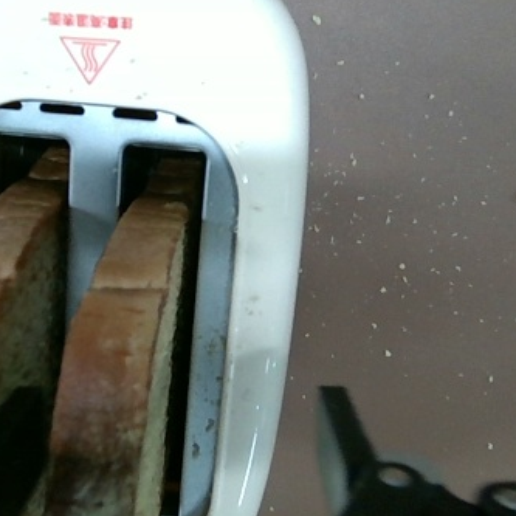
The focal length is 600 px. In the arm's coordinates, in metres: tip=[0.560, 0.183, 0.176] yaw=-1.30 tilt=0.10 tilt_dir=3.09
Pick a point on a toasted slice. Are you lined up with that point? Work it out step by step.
Toasted slice: at (112, 400)
Going straight down, the gripper lands at: (189, 362)
Error right in the image ≈ -0.009 m
Error up in the image ≈ 0.028 m, ignoring height (the point only appears below the landing spot because of the viewpoint)
Image right, in the arm's axes = (cos(yaw), sin(yaw)) = (cos(-1.30), sin(-1.30)) = (0.267, -0.964)
Image up, in the arm's axes = (-sin(yaw), cos(yaw)) = (0.964, 0.267)
Move = error right × image right + error up × image up = -0.009 × (0.267, -0.964) + 0.028 × (0.964, 0.267) = (0.025, 0.016) m
Target = tip + move = (0.560, 0.183) + (0.025, 0.016) = (0.585, 0.199) m
Distance to move = √(0.025² + 0.016²) = 0.030 m
Lined up (within 0.02 m)? 0.030 ≥ 0.02, so no
